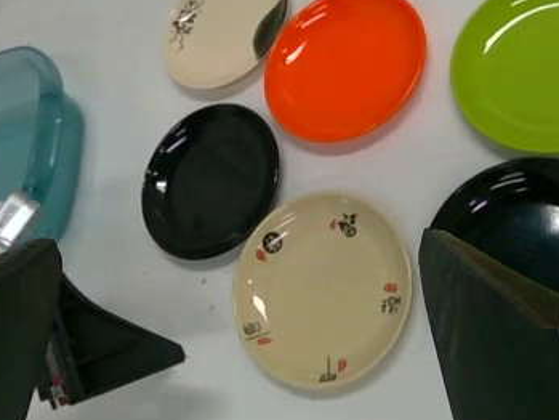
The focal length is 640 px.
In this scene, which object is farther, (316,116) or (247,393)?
(316,116)

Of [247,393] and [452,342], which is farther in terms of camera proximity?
[247,393]

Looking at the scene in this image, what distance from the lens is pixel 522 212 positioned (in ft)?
1.456

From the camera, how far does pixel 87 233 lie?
651mm

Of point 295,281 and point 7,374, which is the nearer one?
point 7,374

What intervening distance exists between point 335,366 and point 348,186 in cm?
14.2

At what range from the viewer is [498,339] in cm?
10.3

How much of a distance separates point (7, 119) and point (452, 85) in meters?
0.556

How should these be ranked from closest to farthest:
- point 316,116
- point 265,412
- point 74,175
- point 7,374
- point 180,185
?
point 7,374
point 265,412
point 316,116
point 180,185
point 74,175

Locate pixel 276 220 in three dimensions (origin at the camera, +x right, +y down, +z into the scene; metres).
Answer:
(-0.003, 0.008, 0.537)

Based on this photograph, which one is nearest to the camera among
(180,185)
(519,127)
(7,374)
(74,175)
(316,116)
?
(7,374)

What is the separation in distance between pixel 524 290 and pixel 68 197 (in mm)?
616

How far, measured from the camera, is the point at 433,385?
444 millimetres

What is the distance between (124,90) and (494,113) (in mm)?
401

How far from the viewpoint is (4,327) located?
11.8cm

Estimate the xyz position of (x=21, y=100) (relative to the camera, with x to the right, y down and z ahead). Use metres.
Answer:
(-0.315, -0.134, 0.755)

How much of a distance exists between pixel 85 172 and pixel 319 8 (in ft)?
1.002

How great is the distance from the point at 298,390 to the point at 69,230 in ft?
1.030

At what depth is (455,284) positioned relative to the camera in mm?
125

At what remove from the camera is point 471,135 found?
0.482m

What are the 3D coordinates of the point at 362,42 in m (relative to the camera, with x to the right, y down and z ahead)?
(0.073, -0.147, 0.550)

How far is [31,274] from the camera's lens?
13.1cm

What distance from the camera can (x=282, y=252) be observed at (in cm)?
53.1
